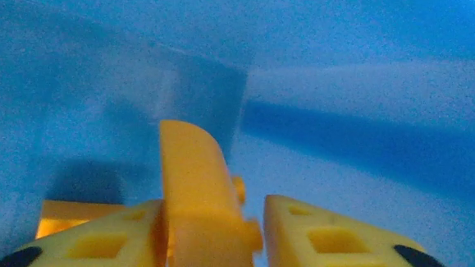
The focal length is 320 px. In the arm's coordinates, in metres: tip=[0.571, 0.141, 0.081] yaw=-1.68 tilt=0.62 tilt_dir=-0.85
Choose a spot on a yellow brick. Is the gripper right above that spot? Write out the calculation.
Yellow brick: at (196, 197)
Spot straight below the gripper: (217, 213)
Gap right in the image ~ -0.011 m
Gap up in the image ~ 0.009 m
Image right, in the arm's axes = (cos(yaw), sin(yaw)) = (cos(-1.68), sin(-1.68)) = (-0.109, -0.994)
Image up, in the arm's axes = (-sin(yaw), cos(yaw)) = (0.994, -0.109)
Move = gap right * image right + gap up * image up = -0.011 * (-0.109, -0.994) + 0.009 * (0.994, -0.109) = (0.010, 0.010) m
Target = tip + move = (0.571, 0.141) + (0.010, 0.010) = (0.581, 0.151) m
Length of the move = sqrt(0.010**2 + 0.010**2) = 0.014 m
Lined up (within 0.02 m)? 0.014 < 0.02, so yes
